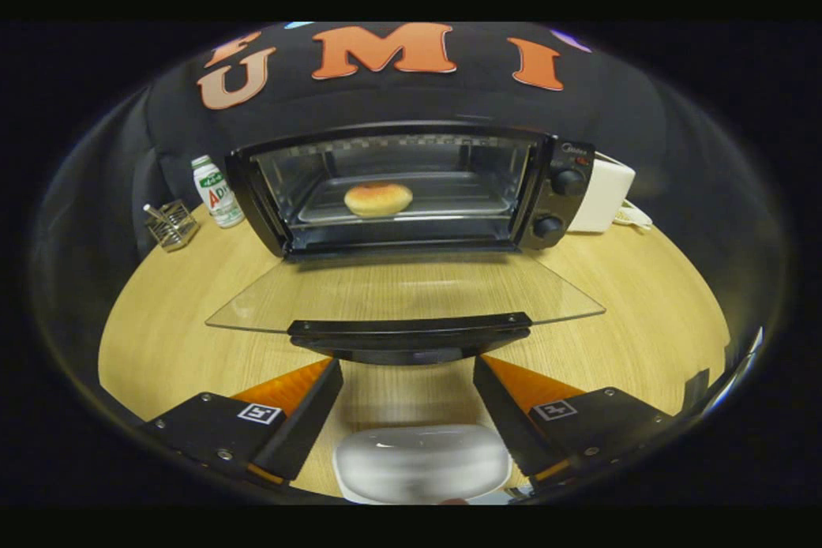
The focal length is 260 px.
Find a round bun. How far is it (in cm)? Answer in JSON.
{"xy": [373, 199], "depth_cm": 25.4}
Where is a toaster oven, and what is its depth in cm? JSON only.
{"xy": [500, 183], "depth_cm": 26.3}
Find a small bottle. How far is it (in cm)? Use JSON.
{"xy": [208, 179], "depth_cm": 33.8}
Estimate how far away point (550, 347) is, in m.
0.211
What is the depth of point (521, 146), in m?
0.187
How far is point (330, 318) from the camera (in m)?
0.253
